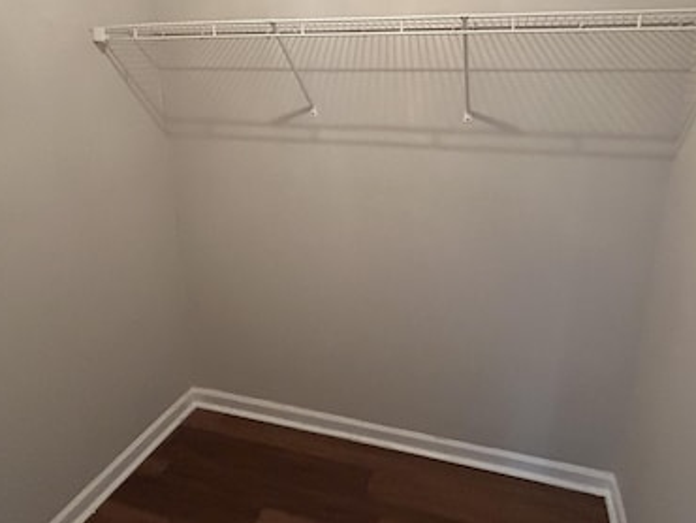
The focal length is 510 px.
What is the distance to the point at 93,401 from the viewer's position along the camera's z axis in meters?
1.88

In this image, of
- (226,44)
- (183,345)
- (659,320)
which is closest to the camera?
(659,320)

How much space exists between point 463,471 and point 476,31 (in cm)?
160

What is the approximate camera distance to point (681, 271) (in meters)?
1.30

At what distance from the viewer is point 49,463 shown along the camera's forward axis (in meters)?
1.74

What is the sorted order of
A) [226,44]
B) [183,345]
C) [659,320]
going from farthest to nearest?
1. [183,345]
2. [226,44]
3. [659,320]

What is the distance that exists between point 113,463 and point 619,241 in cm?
197

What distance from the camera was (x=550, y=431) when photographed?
6.22 feet

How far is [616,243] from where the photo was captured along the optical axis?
1.57 meters

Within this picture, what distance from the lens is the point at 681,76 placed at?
1.35m

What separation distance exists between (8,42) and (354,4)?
0.99m

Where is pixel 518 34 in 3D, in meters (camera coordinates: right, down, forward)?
(0.51, -0.69, 1.45)

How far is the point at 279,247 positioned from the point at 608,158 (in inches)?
47.0

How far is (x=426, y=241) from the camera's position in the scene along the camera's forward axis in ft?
5.80

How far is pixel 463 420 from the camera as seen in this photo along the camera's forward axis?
2.00 m

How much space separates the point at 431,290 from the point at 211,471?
3.67 ft

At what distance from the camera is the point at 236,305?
85.5 inches

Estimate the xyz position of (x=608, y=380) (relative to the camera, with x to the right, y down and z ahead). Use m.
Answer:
(0.90, 0.40, 1.75)

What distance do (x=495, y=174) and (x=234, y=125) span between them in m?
0.96

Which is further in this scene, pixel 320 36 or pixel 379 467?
pixel 379 467

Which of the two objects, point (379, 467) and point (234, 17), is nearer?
point (234, 17)

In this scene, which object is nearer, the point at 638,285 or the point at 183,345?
the point at 638,285

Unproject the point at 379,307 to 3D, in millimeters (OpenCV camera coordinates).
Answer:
(123, 165, 1928)
